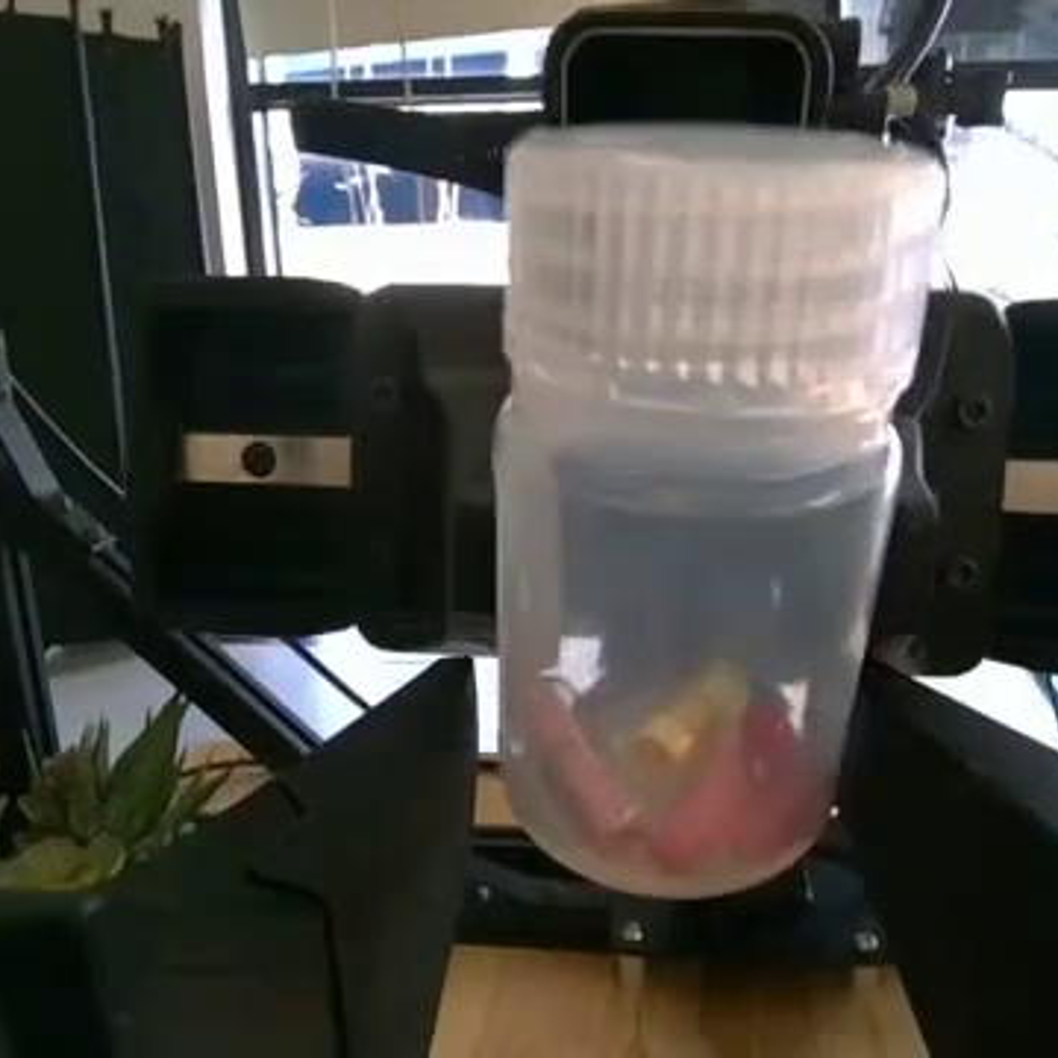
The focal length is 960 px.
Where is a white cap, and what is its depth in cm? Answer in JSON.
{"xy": [724, 245], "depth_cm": 7.2}
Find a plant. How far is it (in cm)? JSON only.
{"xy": [110, 809], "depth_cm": 42.2}
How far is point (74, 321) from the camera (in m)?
2.71
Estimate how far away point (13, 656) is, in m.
0.44
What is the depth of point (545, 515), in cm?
8.4
